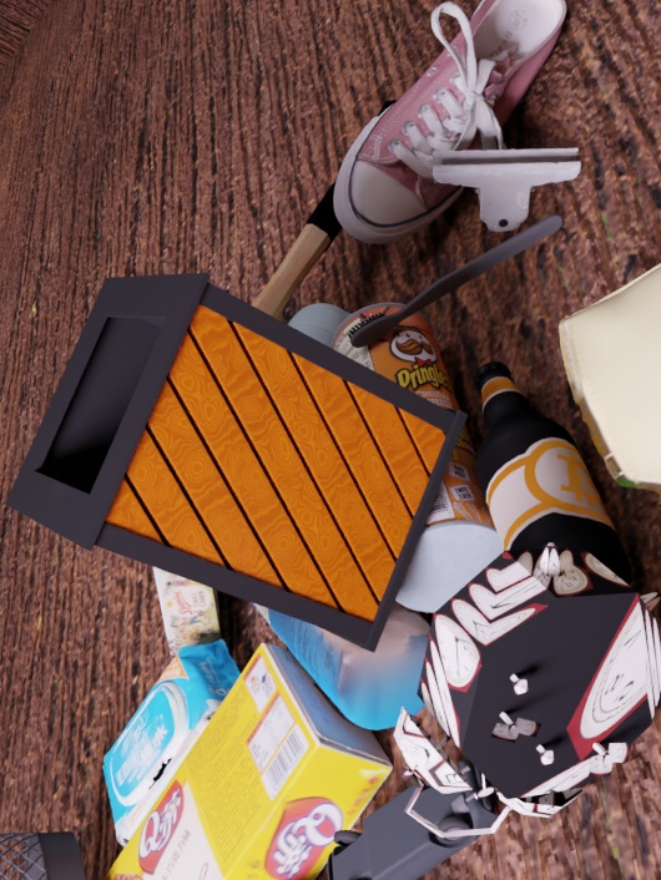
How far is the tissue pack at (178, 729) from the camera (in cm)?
80.6
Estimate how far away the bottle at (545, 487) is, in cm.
65.0
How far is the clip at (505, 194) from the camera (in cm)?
79.3
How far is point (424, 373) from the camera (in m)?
0.696
